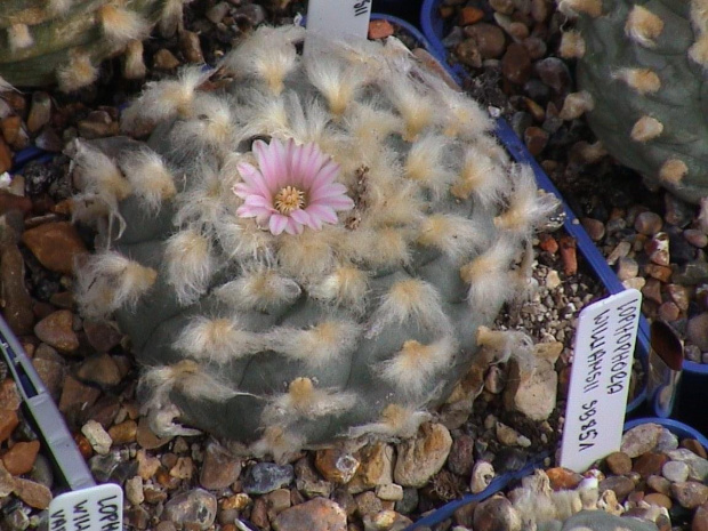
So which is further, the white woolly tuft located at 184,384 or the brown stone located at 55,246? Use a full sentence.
Of the white woolly tuft located at 184,384 and the brown stone located at 55,246, the more remote from the camera is the brown stone.

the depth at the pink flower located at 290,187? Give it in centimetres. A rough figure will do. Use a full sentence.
The pink flower located at 290,187 lies at roughly 31 centimetres from the camera.

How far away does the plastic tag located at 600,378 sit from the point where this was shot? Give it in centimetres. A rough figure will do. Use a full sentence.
Seen from the camera, the plastic tag located at 600,378 lies at a depth of 34 centimetres.

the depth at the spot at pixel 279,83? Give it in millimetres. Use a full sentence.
In camera coordinates, the spot at pixel 279,83 has a depth of 322 millimetres.

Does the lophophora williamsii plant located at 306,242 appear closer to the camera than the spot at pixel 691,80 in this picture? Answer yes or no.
Yes.

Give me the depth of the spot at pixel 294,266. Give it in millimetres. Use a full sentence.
The range from the camera to the spot at pixel 294,266 is 298 millimetres.

